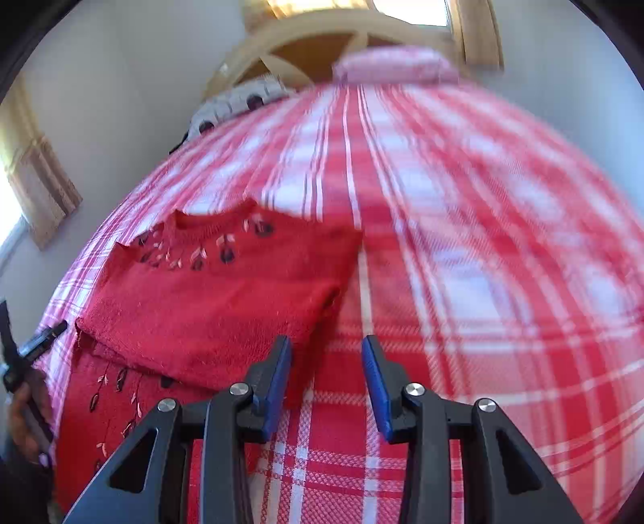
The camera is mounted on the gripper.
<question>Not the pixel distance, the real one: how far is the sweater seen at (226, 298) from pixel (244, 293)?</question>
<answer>0.7 inches</answer>
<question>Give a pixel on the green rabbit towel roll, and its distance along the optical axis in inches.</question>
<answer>I'd need a view that shows the green rabbit towel roll, and this one doesn't.</answer>
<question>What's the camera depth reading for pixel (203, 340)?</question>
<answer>6.5 inches</answer>
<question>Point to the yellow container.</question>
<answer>There isn't a yellow container in this view.</answer>
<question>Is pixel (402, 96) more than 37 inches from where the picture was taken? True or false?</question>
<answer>false</answer>
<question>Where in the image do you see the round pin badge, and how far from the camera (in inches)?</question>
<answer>This photo doesn't show any round pin badge.</answer>
